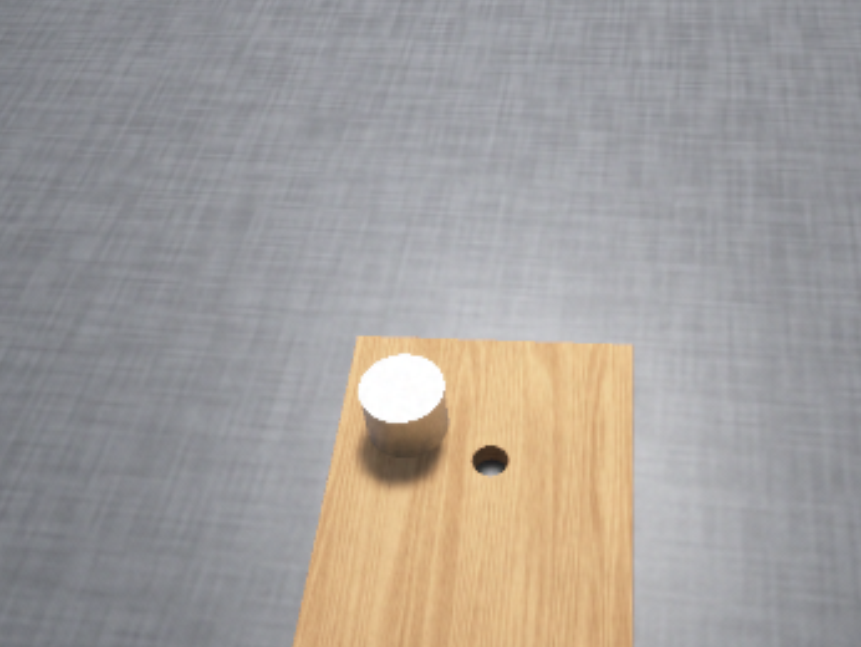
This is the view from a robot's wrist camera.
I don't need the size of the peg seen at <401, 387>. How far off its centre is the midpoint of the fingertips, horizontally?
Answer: 10 in.
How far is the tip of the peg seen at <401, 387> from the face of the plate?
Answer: 1 in.
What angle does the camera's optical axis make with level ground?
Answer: 48°.
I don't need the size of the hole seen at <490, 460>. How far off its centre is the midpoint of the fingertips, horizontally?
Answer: 9 in.
